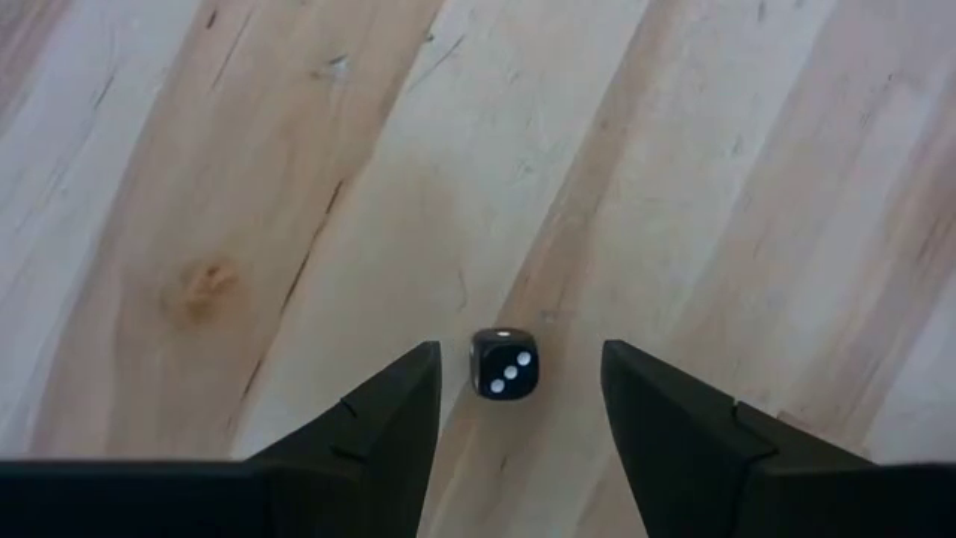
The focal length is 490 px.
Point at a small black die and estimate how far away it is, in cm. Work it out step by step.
Pixel: (502, 345)
Edge pixels: (504, 329), (504, 399)
Apparent size = 399 - 329 = 70 px
True size ≈ 1.6 cm
Distance from the camera = focal length · true size / apparent size = 490 · 1.6 / 70 = 11.2 cm
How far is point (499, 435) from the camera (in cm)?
12.5
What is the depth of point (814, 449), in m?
0.061
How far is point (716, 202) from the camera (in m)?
0.129
